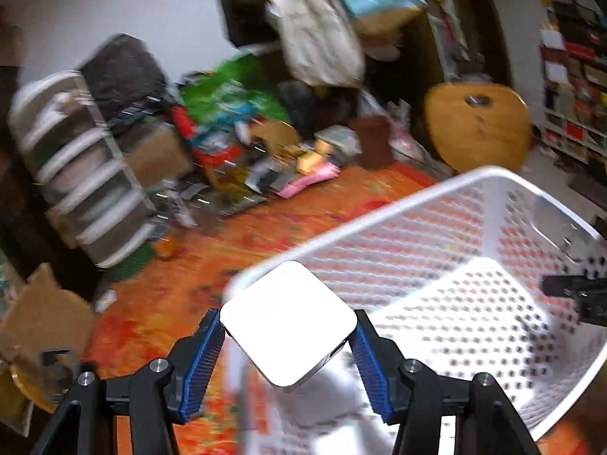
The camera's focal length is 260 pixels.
[request] For the white square charger block at (289, 324), is its width over 2.4 cm?
[reply] Yes
[request] the depth at the white square charger block at (289, 324)? Round it.
[reply] 10 cm
[request] What's the z-distance of the white perforated basket from the camera? Round it.
[reply] 27 cm
